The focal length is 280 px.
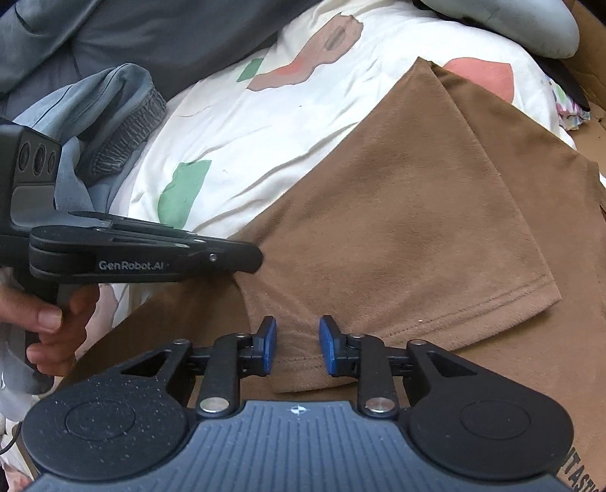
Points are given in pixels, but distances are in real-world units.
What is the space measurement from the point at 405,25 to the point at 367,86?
0.094 metres

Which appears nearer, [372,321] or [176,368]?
[176,368]

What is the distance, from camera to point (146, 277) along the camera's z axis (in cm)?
12.0

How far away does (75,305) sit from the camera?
125 millimetres

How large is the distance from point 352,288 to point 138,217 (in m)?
0.192

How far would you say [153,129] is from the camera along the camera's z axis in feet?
1.001

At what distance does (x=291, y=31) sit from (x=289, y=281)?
1.041ft

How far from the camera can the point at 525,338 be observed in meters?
0.117

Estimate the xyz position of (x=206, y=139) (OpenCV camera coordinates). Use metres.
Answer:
(-0.092, -0.114, 0.246)

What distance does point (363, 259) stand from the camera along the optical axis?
163 millimetres

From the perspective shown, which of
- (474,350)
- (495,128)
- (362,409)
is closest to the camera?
(362,409)

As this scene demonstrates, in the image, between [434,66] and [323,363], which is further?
[434,66]

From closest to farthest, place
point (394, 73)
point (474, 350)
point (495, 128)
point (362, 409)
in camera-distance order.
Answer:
point (362, 409) → point (474, 350) → point (495, 128) → point (394, 73)

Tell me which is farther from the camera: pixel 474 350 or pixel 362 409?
pixel 474 350

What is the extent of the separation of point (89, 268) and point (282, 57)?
32.4 cm

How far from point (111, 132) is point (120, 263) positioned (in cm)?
27.2

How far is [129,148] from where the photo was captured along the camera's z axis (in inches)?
11.71

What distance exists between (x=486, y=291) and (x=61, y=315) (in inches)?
9.65

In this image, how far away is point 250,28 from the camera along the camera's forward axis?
0.886ft

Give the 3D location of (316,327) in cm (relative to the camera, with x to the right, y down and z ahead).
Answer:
(0.9, 4.0, 15.4)

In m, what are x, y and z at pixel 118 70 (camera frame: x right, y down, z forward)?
(-0.224, -0.228, 0.233)

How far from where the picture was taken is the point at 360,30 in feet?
0.718

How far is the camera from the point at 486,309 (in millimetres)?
129
